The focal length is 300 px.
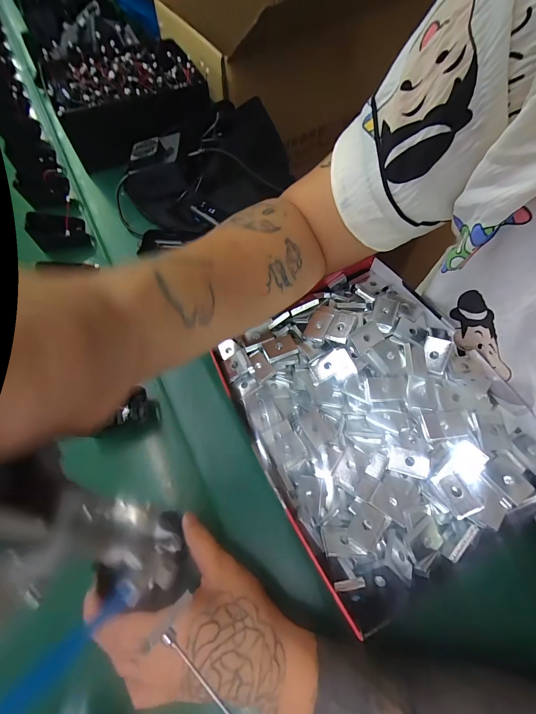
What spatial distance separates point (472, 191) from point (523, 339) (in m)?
0.103

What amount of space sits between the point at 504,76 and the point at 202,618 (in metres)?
0.344

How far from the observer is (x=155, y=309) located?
0.122m

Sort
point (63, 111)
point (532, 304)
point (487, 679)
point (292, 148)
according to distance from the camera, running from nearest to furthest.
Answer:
point (532, 304) < point (487, 679) < point (63, 111) < point (292, 148)

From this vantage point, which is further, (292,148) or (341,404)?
(292,148)

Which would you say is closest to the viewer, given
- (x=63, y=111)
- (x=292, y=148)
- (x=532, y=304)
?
(x=532, y=304)

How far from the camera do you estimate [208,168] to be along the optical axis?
462 mm

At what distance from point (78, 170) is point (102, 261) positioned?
0.582 feet

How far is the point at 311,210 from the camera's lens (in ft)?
0.783

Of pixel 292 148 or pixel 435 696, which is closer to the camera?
pixel 435 696

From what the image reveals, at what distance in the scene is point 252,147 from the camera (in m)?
0.450

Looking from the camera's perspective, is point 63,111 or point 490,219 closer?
point 490,219

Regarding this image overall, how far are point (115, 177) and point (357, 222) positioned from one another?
493 millimetres

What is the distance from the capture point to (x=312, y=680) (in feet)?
0.617

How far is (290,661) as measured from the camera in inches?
7.65

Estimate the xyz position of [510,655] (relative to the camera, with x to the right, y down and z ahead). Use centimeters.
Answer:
(18.4, 22.7, 23.0)

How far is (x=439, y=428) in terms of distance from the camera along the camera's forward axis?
0.235 metres

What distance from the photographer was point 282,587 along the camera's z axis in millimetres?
249

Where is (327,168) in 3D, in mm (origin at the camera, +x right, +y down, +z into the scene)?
(45, -143, 229)

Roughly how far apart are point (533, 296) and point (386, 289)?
13.4 cm

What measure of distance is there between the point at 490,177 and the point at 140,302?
0.620ft

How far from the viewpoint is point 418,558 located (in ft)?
0.662

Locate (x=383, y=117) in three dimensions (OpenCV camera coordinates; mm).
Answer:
(72, -149, 188)
